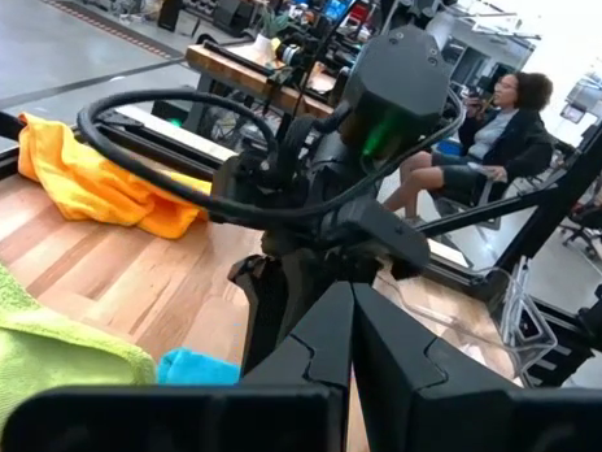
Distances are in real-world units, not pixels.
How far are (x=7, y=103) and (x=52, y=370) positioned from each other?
266.5 centimetres

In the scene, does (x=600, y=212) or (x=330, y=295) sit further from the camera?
(x=600, y=212)

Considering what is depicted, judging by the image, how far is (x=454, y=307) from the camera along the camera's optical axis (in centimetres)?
68.4

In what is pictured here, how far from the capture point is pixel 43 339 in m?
0.33

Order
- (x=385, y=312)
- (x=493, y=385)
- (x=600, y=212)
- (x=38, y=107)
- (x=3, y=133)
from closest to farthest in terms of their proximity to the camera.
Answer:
(x=493, y=385) < (x=385, y=312) < (x=3, y=133) < (x=38, y=107) < (x=600, y=212)

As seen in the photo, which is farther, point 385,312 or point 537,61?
point 537,61

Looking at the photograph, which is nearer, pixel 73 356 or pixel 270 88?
pixel 73 356

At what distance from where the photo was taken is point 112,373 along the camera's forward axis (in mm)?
327

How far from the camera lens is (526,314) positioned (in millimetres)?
649

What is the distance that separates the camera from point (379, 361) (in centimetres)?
7.4

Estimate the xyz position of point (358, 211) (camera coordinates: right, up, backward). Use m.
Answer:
(0.031, 0.008, -0.225)

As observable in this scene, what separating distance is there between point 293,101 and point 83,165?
3.960 feet

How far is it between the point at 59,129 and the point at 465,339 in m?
0.63

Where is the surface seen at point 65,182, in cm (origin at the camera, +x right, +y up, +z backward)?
(-27.6, 5.1, -50.4)

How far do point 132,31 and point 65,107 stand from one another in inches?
95.18

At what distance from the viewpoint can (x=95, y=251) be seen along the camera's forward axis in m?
0.46

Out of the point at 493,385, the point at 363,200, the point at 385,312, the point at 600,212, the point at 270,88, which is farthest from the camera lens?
the point at 600,212

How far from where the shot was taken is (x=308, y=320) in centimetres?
8.1

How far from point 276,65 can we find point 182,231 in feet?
4.67

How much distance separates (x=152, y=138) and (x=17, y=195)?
277 millimetres

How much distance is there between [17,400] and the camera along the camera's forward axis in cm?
28.3

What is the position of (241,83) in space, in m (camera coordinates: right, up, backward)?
(-0.222, 0.540, -1.612)

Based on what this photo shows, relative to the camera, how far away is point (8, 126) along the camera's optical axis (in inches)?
21.11
